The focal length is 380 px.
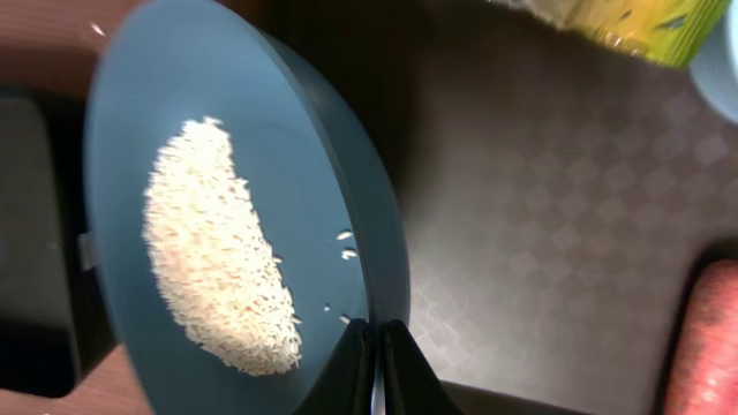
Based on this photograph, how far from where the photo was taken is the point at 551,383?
21.2 centimetres

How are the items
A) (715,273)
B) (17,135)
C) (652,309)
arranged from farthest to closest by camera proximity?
(17,135), (652,309), (715,273)

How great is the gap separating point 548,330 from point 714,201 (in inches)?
3.99

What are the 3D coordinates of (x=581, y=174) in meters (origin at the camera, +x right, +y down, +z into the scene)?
(0.104, -0.017, 0.185)

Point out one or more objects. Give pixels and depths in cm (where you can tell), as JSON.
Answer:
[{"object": "yellow-green snack packet", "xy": [629, 27], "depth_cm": 13.4}, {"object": "large dark-blue bowl", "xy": [231, 137]}]

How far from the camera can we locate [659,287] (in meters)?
0.191

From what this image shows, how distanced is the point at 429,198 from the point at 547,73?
0.083 metres

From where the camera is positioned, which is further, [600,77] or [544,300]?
[544,300]

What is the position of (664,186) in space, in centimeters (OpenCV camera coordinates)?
(14.2, -1.1, 18.0)

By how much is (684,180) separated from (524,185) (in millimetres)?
74

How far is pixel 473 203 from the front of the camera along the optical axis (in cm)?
19.7

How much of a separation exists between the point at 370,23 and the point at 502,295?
0.159 meters

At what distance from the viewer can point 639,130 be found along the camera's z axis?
177 millimetres

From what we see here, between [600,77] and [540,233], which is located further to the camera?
[540,233]

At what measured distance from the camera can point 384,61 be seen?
189 millimetres

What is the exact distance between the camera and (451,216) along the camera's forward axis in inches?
7.90

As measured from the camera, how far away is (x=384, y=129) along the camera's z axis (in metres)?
0.196

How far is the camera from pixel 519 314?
0.206 metres
